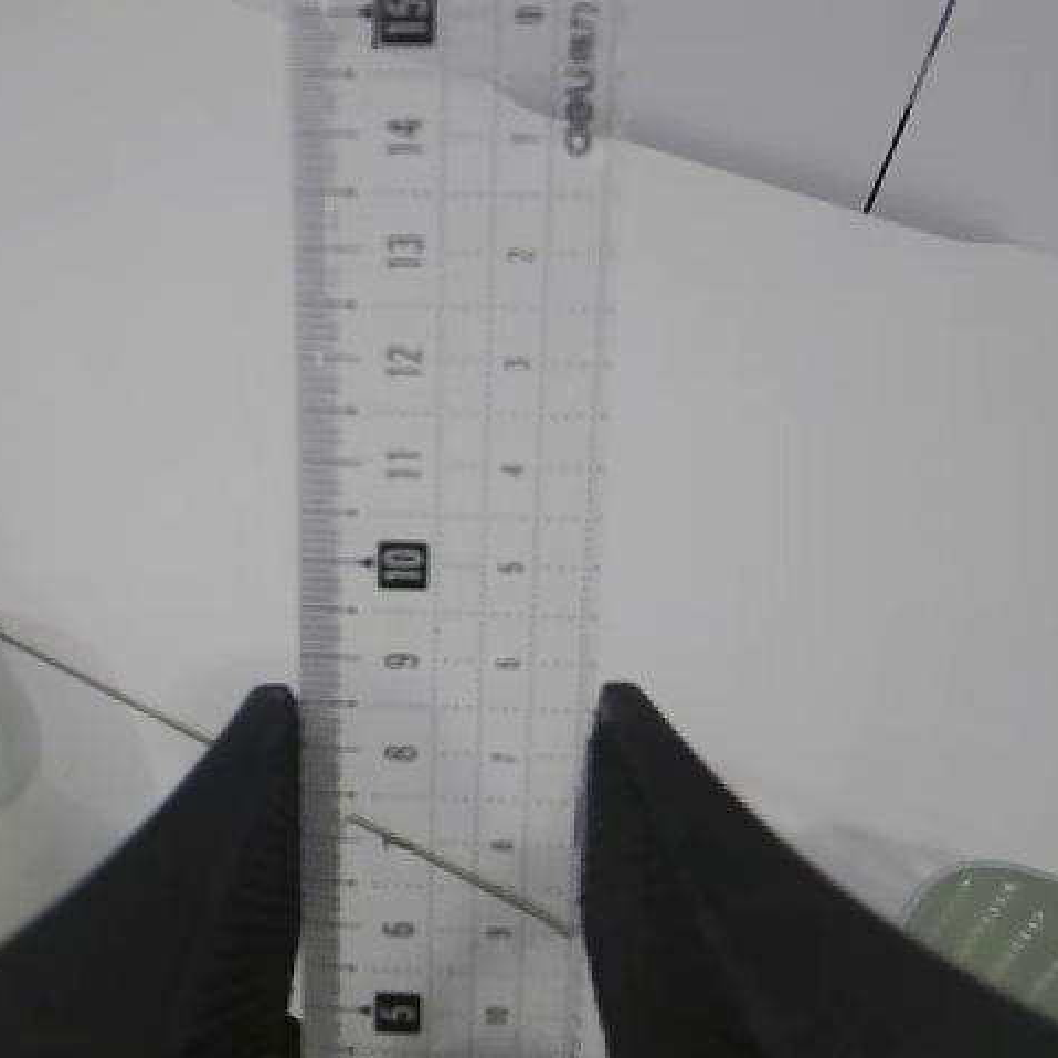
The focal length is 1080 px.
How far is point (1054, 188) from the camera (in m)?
0.697
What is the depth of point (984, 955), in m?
0.304
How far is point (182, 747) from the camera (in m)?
0.397
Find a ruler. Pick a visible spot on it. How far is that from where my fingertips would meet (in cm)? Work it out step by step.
Where the fingertips would meet: at (437, 715), depth ≈ 12.1 cm
Ruler: at (451, 204), depth ≈ 10.5 cm
Ahead = object depth − fingertip depth = 10.5 − 12.1 = -1.6 cm
Right of the fingertips ≈ 0.2 cm
Down from the fingertips ≈ -5.3 cm
Straight-line distance = √(ahead² + right² + down²) = √((-1.6)² + 0.2² + (-5.3)²) = 5.5 cm
